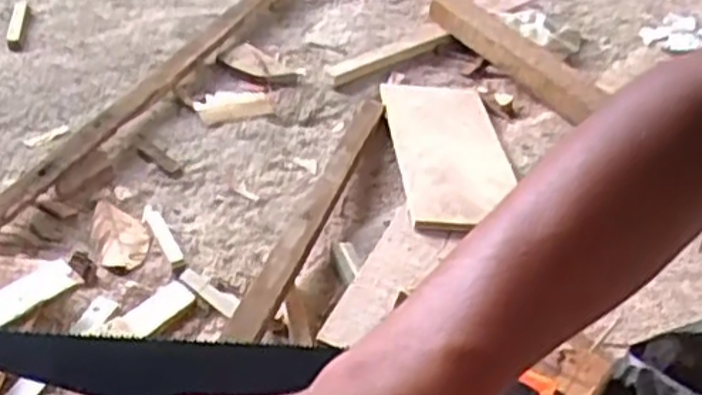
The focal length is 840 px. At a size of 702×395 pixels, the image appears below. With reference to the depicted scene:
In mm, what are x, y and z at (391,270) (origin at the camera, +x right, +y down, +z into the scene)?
(40, 72, 821)

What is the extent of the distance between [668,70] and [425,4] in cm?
98.5

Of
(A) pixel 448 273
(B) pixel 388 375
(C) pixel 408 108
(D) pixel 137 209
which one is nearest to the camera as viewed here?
(B) pixel 388 375

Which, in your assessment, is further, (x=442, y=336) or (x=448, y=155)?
(x=448, y=155)

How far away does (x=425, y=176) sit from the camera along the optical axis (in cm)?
94.7

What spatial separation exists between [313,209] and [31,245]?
0.304 metres

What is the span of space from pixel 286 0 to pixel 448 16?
0.914ft

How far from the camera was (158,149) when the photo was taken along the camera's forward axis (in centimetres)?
101.3

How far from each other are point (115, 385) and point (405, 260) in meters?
0.321

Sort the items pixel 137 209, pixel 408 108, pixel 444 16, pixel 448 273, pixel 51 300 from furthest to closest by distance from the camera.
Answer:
pixel 444 16, pixel 408 108, pixel 137 209, pixel 51 300, pixel 448 273

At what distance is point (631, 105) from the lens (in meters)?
0.383

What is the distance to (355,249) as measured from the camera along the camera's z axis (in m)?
0.873

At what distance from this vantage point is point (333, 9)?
134.4 cm

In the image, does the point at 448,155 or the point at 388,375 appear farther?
the point at 448,155

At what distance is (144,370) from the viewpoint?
0.639 m

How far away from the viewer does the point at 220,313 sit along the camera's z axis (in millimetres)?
808

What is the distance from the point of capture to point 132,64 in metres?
1.173

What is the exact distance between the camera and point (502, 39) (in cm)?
119.0

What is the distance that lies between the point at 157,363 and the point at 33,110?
0.568m

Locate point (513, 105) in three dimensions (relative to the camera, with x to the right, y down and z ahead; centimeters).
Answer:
(22.1, -12.5, 114.0)

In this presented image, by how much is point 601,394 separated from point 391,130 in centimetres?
46.0

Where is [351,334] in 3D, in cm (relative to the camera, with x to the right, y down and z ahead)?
(0.0, 12.0, 73.1)
